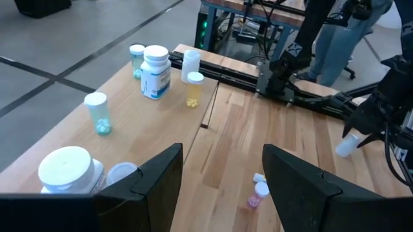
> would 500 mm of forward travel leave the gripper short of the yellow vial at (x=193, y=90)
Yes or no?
no
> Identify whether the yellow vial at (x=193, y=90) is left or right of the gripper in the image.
The yellow vial at (x=193, y=90)? left.
